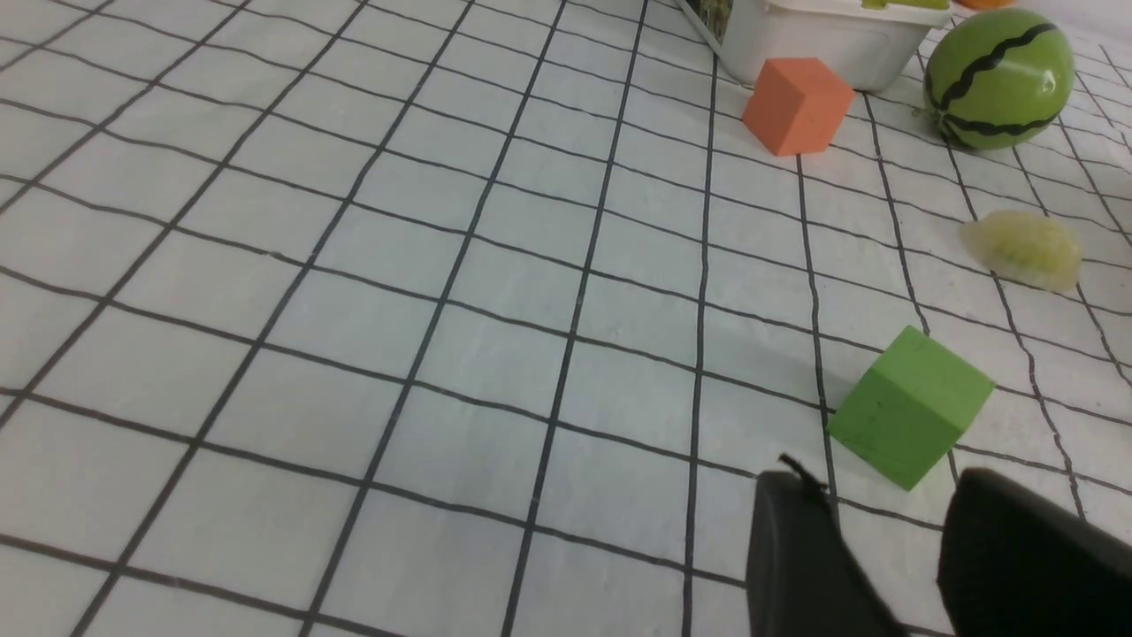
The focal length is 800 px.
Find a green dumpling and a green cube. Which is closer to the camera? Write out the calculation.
Green dumpling: at (1025, 250), depth ≈ 38.2 cm
Green cube: at (911, 428), depth ≈ 26.2 cm
Depths: 26.2 < 38.2
Closer to the camera: green cube
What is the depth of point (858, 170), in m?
0.434
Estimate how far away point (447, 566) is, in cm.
21.5
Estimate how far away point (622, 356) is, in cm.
29.0
